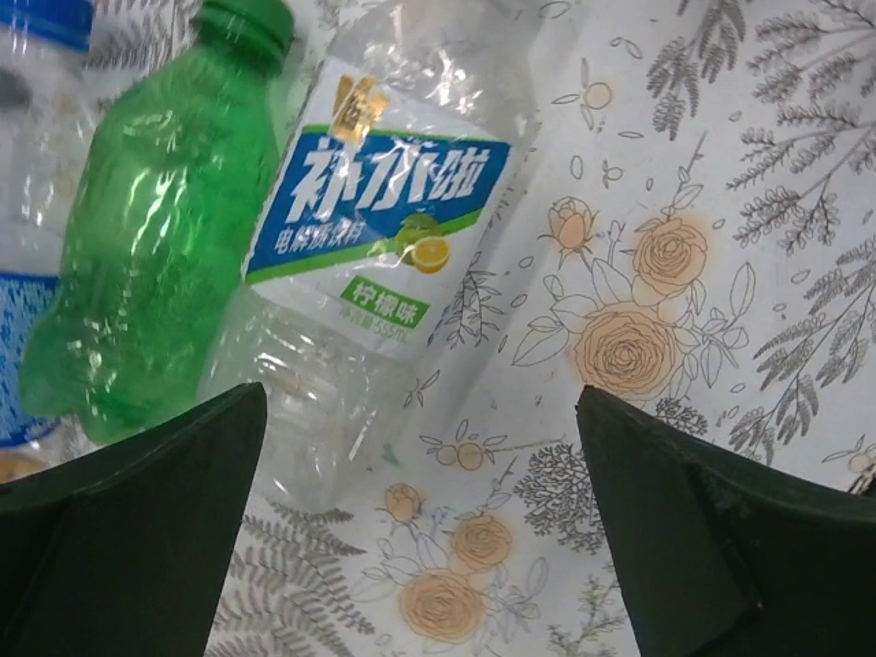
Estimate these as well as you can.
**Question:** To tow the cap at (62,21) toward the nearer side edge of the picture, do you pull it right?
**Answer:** no

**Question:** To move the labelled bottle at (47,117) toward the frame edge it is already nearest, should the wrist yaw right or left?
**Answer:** right

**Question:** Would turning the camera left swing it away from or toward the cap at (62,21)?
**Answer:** toward

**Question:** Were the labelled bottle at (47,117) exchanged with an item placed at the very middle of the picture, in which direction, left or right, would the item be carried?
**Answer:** left

